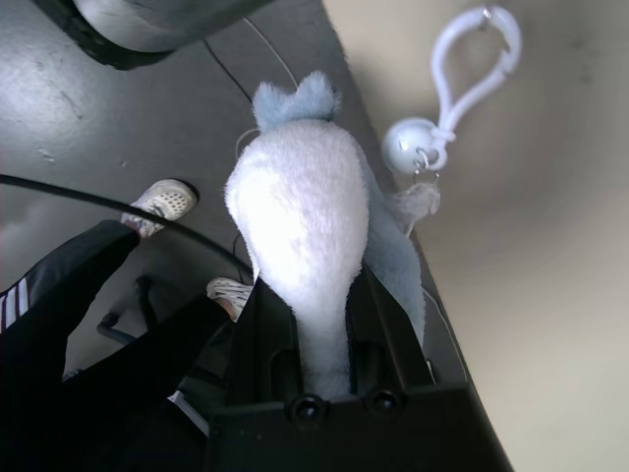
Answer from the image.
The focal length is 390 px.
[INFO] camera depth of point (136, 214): 98.5 centimetres.
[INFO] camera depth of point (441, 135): 18.8 centimetres.
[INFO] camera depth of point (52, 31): 83.0 centimetres.
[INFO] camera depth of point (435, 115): 18.7 centimetres.
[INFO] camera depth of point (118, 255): 87.0 centimetres.
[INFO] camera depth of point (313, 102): 12.2 centimetres.
